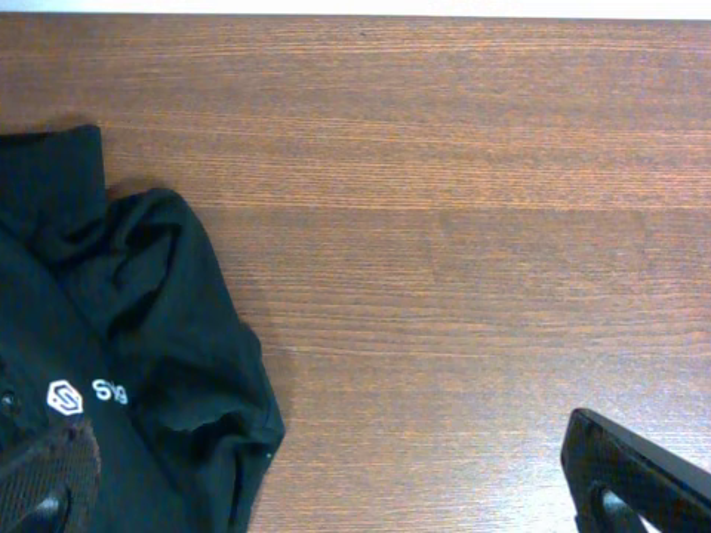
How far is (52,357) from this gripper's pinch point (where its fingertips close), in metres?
0.22

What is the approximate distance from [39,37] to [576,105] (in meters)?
0.41

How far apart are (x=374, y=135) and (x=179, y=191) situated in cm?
14.7

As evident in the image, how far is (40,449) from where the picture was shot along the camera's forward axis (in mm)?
75

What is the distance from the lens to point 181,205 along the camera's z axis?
32.5 centimetres

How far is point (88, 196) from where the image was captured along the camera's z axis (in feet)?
1.02

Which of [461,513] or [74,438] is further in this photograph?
[461,513]

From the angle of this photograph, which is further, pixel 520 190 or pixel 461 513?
pixel 520 190

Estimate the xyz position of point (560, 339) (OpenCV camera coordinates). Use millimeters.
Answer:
(145, 52, 346)

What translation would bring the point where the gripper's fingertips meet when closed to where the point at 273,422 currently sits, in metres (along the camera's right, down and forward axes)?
(-0.049, 0.069, 0.219)

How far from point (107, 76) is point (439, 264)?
11.09 inches

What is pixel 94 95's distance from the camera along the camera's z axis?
0.35m

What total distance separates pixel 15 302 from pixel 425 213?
0.26m

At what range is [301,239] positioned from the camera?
1.127 ft

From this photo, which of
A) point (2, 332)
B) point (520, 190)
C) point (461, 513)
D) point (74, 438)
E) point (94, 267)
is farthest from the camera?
point (520, 190)

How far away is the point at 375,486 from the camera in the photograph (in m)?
0.33

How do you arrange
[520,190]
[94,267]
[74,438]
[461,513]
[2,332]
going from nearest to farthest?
[74,438] < [2,332] < [94,267] < [461,513] < [520,190]

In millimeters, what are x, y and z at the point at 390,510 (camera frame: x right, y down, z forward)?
(24, 166, 327)

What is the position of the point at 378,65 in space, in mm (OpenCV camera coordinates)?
(17, -150, 360)

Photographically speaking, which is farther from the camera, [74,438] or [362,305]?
[362,305]

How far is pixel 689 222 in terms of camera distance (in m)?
0.36

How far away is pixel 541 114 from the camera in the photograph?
36.3 cm

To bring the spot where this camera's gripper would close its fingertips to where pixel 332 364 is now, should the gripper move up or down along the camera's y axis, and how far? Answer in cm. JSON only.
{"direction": "down", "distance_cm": 3.5}

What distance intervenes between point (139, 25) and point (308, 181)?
0.18 m

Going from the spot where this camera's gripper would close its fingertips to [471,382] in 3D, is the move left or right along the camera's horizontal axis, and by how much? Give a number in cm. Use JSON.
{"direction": "right", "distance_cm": 8.6}

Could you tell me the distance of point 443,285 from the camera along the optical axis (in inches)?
13.60

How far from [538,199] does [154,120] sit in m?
0.29
